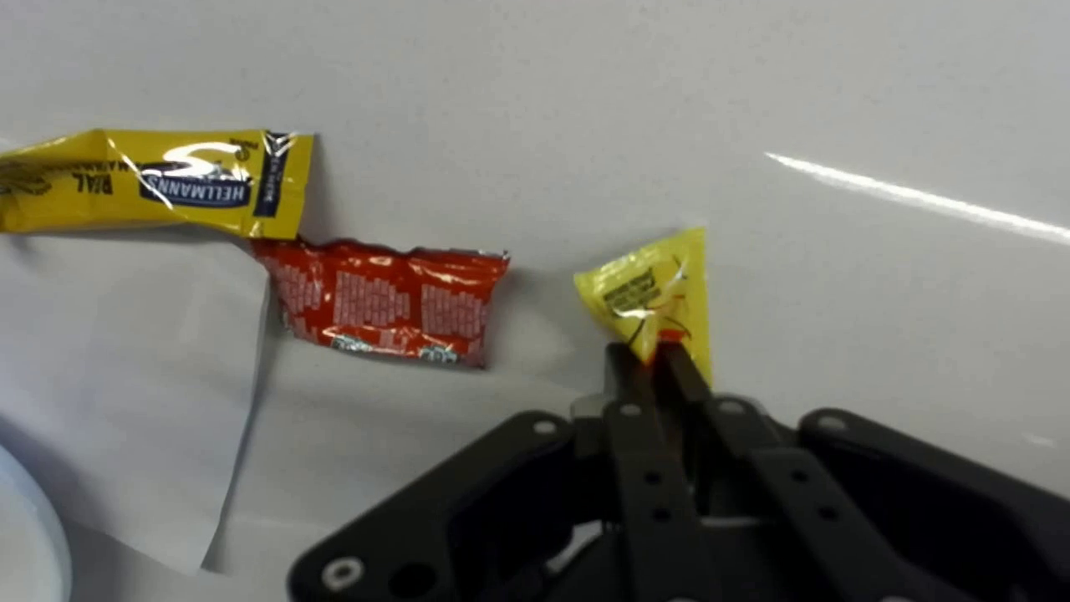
<question>What's the red sachet at (377, 299)'s width? Answer in cm. Round it. Just the number.</question>
<answer>3</answer>
<question>Based on this photo, what's the distance between the red sachet at (377, 299) and the shorter yellow sachet at (644, 291)? Answer in cm. Round it. Just the number.</question>
<answer>7</answer>
<question>Longest side of the red sachet at (377, 299) — how long? Answer in cm. Round it. Just the number.</question>
<answer>6</answer>
